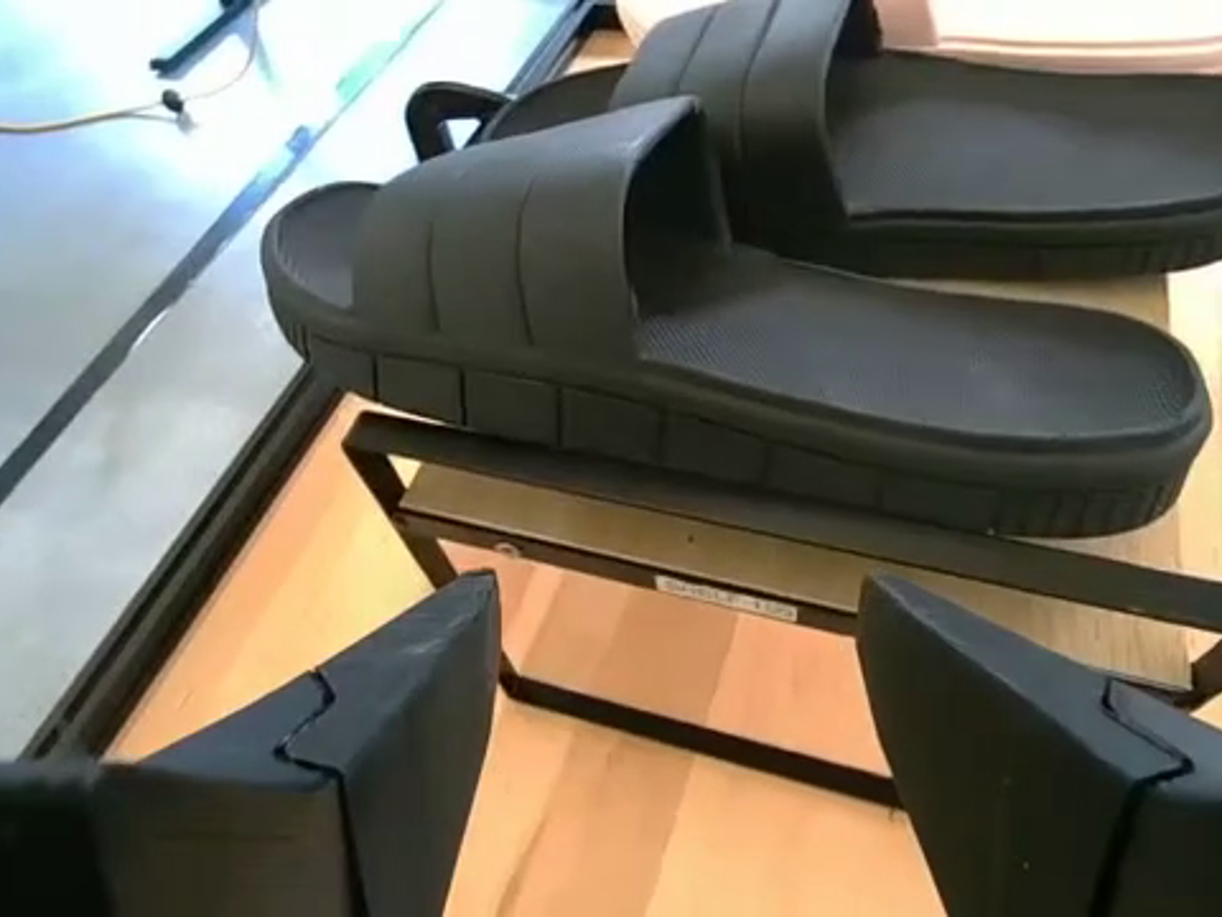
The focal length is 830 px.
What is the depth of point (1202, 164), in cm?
22.4
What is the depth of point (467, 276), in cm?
17.7
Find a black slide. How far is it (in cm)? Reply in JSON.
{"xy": [528, 294], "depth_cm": 17.2}
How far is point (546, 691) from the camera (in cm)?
33.9
